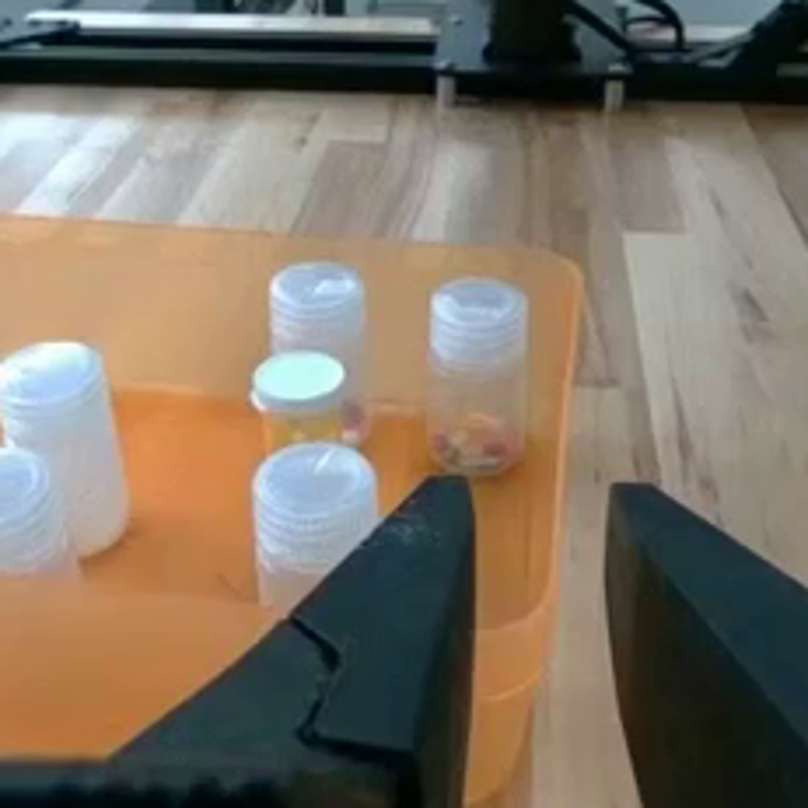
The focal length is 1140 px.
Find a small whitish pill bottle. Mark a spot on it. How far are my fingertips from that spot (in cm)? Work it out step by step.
Where the fingertips would meet: at (555, 544), depth ≈ 11.0 cm
Small whitish pill bottle: at (477, 351), depth ≈ 36.8 cm
Ahead = object depth − fingertip depth = 36.8 − 11.0 = 25.8 cm
Right of the fingertips ≈ -0.1 cm
Down from the fingertips ≈ -1.7 cm
Straight-line distance = √(ahead² + right² + down²) = √(25.8² + (-0.1)² + (-1.7)²) = 25.9 cm
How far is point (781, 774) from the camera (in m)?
0.07
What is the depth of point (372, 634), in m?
0.07
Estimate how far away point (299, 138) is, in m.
0.68
